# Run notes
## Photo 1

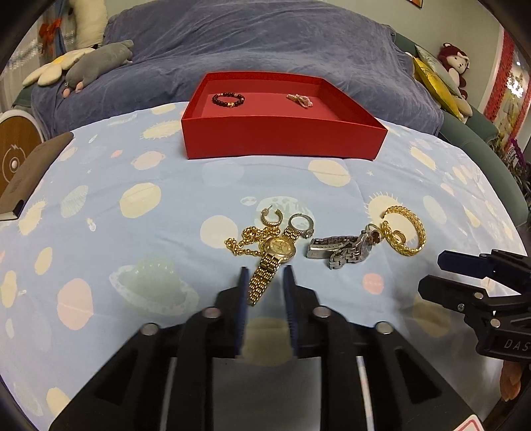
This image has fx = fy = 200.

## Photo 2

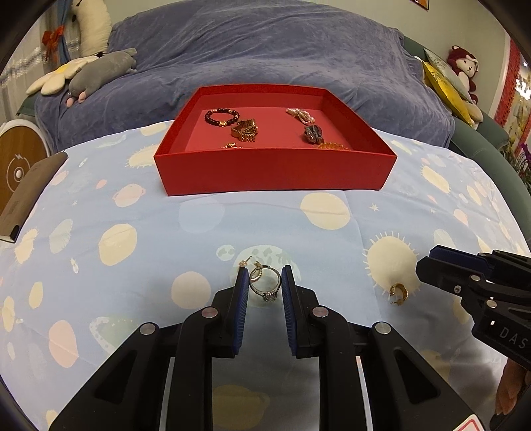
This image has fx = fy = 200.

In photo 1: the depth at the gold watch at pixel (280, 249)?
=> 14.7cm
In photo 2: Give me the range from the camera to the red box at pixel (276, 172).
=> 18.3cm
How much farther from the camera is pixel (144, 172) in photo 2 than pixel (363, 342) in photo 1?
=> 14.7cm
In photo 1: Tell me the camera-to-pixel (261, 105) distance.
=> 31.7cm
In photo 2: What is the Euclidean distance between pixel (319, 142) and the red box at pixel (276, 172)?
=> 12.1cm
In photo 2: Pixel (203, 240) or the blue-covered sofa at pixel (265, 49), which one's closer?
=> Pixel (203, 240)
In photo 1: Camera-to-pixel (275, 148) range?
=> 21.4cm
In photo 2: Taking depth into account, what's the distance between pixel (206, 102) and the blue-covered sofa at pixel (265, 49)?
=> 78.7cm
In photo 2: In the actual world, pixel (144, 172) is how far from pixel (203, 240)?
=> 13.2cm
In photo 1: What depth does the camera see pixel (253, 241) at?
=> 15.3cm
